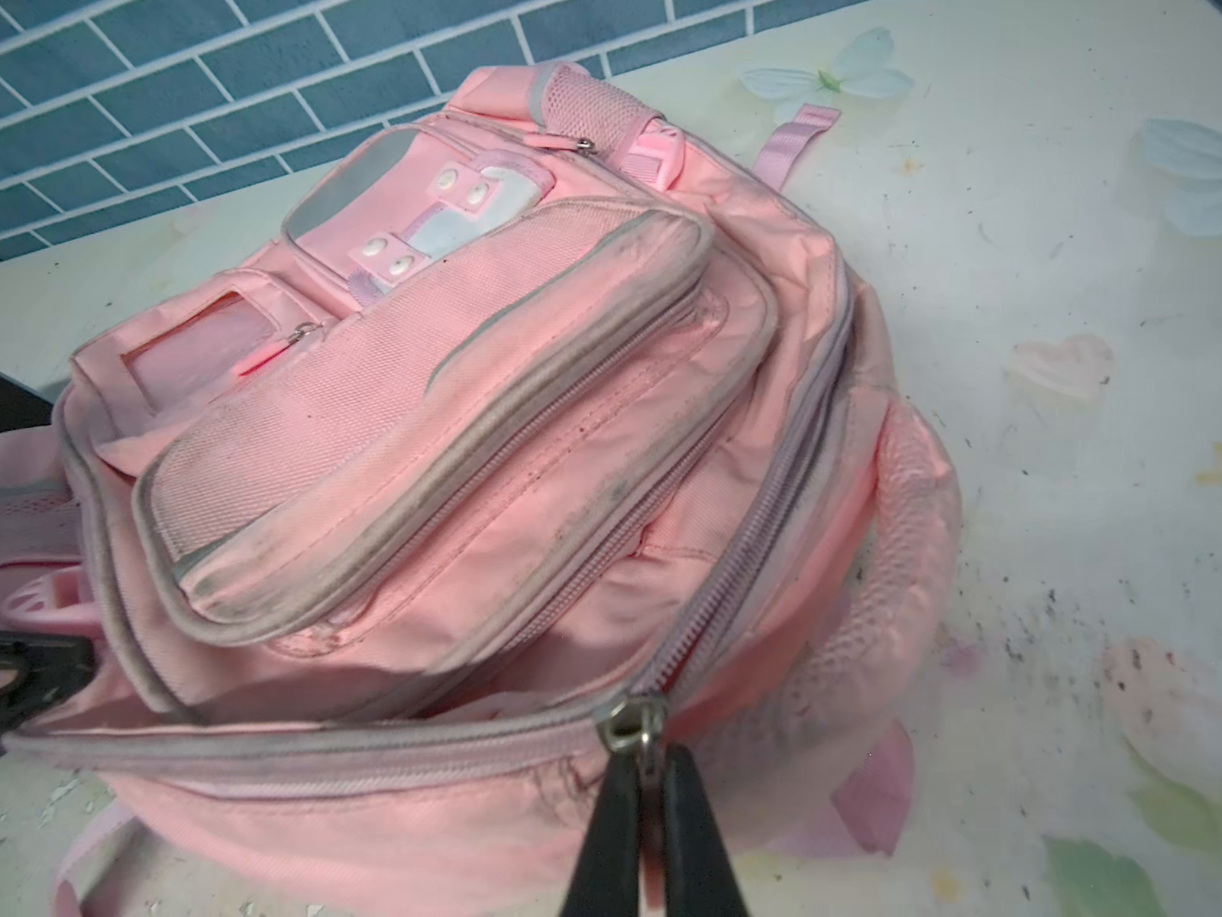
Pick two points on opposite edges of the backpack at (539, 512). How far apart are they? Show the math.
Physical size: about 27.4 cm
Opposite edges: (129, 808), (862, 280)
Size in the image = sqrt((862 - 129)^2 + (808 - 280)^2) = 903 px
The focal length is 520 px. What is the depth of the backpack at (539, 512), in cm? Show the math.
Depth = focal length * physical size / size in the image = 520 * 27.4 / 903 = 15.8 cm
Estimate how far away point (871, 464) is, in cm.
15.2
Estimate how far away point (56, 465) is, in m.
0.231
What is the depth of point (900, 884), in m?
0.160
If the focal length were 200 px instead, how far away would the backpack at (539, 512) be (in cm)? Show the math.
Depth = focal length * physical size / size in the image = 200 * 27.4 / 903 = 6.1 cm
